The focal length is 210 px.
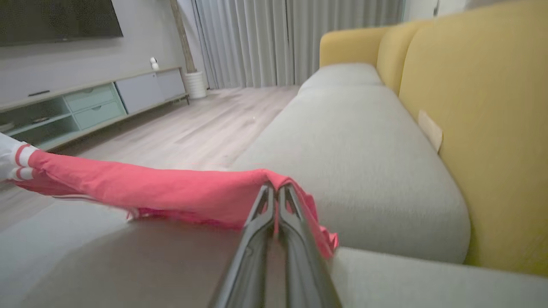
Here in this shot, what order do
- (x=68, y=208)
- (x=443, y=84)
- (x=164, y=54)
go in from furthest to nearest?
(x=164, y=54) > (x=443, y=84) > (x=68, y=208)

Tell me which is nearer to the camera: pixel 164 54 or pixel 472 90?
pixel 472 90

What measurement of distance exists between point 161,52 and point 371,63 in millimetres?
2670

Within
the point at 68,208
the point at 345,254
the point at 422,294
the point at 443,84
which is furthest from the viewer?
the point at 443,84

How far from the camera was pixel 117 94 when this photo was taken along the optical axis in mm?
1951

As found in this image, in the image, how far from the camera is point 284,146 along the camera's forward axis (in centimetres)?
61.1

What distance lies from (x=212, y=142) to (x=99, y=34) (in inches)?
65.05

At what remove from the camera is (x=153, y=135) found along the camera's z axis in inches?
76.65

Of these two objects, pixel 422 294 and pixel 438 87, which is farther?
pixel 438 87

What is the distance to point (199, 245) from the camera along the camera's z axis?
1.033 ft

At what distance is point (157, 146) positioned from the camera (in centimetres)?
169.2

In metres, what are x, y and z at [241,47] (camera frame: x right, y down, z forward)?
(-0.528, -1.998, 3.390)

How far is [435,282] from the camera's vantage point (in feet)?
0.794

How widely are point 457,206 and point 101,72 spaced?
2.912m

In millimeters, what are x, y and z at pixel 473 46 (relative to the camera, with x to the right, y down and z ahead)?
(472, -294, 473)

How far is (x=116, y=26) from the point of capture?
2101 mm

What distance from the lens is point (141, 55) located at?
2.530 meters

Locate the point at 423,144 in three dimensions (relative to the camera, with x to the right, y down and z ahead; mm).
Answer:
(408, -72, 569)

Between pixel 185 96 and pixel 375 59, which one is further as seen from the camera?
pixel 185 96

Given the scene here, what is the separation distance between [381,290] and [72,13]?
2.801 metres

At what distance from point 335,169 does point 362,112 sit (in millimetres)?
424

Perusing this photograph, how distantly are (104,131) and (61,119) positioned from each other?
0.632 m

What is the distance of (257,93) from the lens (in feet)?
10.276
